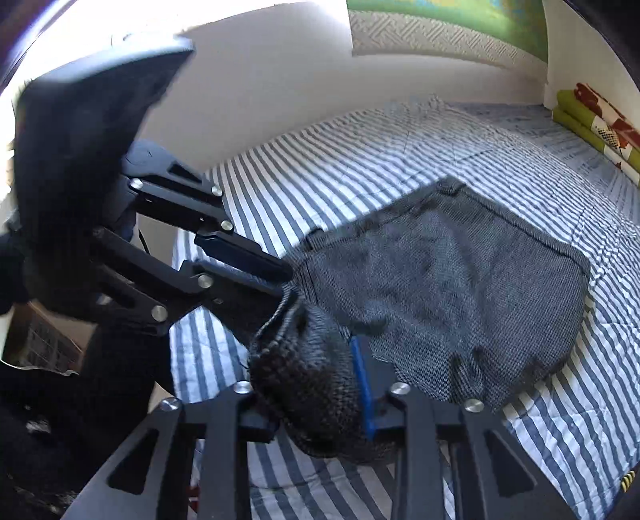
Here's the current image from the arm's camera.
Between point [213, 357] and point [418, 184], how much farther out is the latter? Roughly 4.6 inches farther from the camera.
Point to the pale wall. [260, 100]
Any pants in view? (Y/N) Y
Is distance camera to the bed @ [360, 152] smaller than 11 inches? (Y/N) N
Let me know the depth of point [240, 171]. About 20.5 inches.
